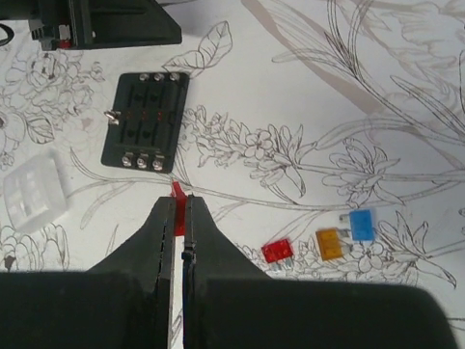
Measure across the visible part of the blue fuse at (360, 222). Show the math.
Real size: about 2.0 cm
Opposite edges: (359, 209), (363, 241)
Size in pixels = sqrt((363 - 359)^2 + (241 - 209)^2) = 32 px
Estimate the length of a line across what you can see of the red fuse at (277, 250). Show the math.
Real size: about 2.0 cm
Opposite edges: (263, 256), (291, 246)
Size in pixels = sqrt((291 - 263)^2 + (256 - 246)^2) = 30 px
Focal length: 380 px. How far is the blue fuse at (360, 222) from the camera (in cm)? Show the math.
Depth = focal length * real size / size in pixels = 380 * 2.0 / 32 = 23.8 cm
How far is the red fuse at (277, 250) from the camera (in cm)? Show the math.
Depth = focal length * real size / size in pixels = 380 * 2.0 / 30 = 25.3 cm
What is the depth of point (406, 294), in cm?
3.4
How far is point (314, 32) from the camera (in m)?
0.277
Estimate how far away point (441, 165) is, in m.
0.225
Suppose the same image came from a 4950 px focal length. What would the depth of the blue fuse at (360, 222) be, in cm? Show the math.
Depth = focal length * real size / size in pixels = 4950 * 2.0 / 32 = 309.4 cm
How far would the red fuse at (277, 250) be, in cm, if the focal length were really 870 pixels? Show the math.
Depth = focal length * real size / size in pixels = 870 * 2.0 / 30 = 58.0 cm
